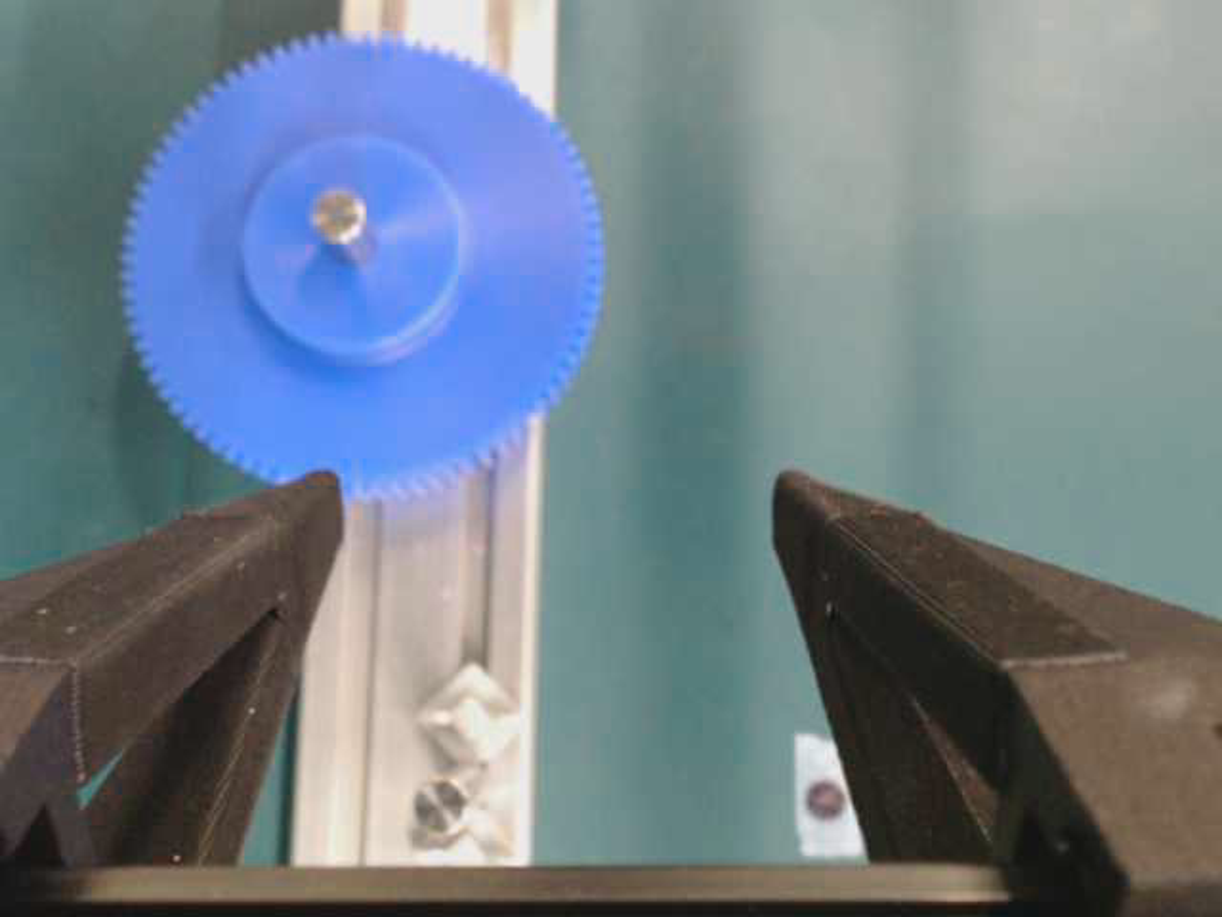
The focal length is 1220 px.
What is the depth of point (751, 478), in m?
0.36
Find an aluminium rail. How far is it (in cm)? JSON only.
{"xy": [451, 575], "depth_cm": 32.9}
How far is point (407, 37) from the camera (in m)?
0.37
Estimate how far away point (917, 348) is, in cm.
36.9
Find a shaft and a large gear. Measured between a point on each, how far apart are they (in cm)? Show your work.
Shaft: at (340, 213), depth ≈ 28.1 cm
Large gear: at (363, 266), depth ≈ 29.6 cm
Offset across the image ≈ 1.0 cm
Depth offset = 29.6 - 28.1 = 1.5 cm
Total distance = √(offset across the image² + depth offset²) = √(1.0² + 1.5²) = 1.8 cm
